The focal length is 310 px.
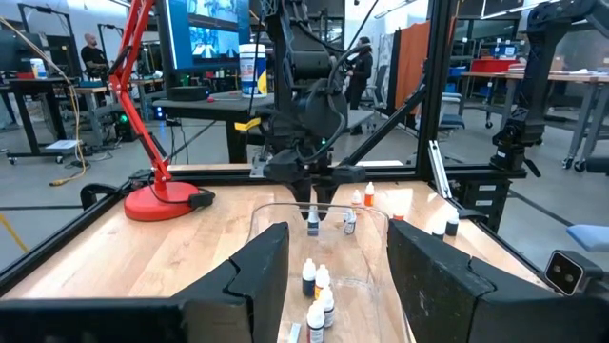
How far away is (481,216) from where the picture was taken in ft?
1.927

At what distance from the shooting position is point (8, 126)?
4.197 m

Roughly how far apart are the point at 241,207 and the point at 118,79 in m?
0.368

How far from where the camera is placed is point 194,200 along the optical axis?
61.0 cm

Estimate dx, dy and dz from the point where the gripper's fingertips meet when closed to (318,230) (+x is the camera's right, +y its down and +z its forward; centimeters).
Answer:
(1.0, 7.9, 44.0)

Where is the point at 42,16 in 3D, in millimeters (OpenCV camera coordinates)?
(-3193, -1905, 3683)

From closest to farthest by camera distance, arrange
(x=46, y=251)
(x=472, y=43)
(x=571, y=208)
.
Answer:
(x=46, y=251), (x=571, y=208), (x=472, y=43)

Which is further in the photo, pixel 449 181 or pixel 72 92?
pixel 72 92

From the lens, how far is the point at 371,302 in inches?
15.21

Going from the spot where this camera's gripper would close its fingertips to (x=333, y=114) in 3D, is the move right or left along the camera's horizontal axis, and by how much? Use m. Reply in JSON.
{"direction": "right", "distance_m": 0.026}

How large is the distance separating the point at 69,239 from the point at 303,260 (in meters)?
0.396

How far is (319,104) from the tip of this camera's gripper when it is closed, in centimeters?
32.2

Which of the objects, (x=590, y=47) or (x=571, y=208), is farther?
(x=590, y=47)

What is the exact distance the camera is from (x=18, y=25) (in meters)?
3.519

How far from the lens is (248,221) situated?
1.893ft

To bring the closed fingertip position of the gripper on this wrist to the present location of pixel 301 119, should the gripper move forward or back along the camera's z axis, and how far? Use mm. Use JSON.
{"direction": "forward", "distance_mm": 308}

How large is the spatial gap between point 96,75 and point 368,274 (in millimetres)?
4524

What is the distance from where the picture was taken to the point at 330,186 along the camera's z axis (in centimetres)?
47.9

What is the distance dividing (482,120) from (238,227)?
5.187 m

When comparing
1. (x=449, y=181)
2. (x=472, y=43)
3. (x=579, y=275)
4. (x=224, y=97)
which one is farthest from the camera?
(x=472, y=43)

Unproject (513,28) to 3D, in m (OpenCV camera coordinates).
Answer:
(3.108, -2.208, 4.592)

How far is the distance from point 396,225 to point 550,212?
286.5 cm

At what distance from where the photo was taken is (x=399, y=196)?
0.687 m

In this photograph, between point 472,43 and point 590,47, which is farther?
point 472,43

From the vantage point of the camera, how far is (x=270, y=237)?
0.089 metres

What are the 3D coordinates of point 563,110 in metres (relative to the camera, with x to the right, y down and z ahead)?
(3.106, -0.771, 3.686)

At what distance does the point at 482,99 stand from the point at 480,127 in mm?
424
